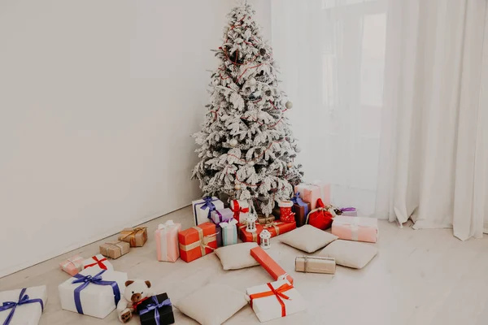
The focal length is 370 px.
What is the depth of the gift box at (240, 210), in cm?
298.8
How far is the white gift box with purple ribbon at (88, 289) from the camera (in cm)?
210.7
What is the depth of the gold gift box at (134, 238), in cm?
288.1
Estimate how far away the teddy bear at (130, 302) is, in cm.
202.7
